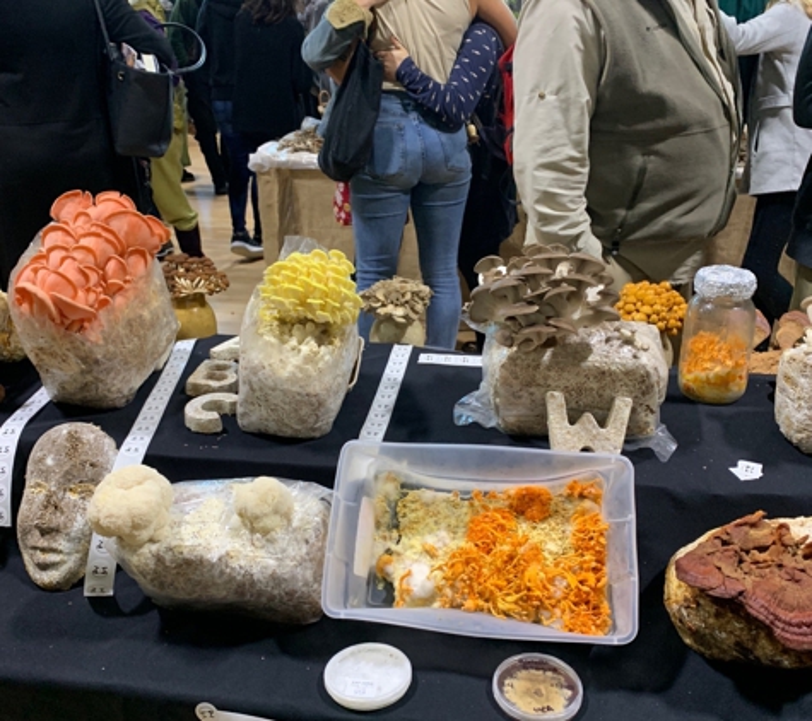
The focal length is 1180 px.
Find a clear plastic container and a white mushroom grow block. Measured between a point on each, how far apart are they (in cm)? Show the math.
Clear plastic container: at (465, 479), depth ≈ 145.1 cm
White mushroom grow block: at (580, 378), depth ≈ 146.1 cm
Offset across the image ≈ 18.8 cm
Depth offset = 146.1 − 145.1 = 1.0 cm
Straight-line distance = √(offset across the image² + depth offset²) = √(18.8² + 1.0²) = 18.8 cm
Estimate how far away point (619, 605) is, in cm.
131.6
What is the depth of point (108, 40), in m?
1.976
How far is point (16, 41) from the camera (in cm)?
194.1
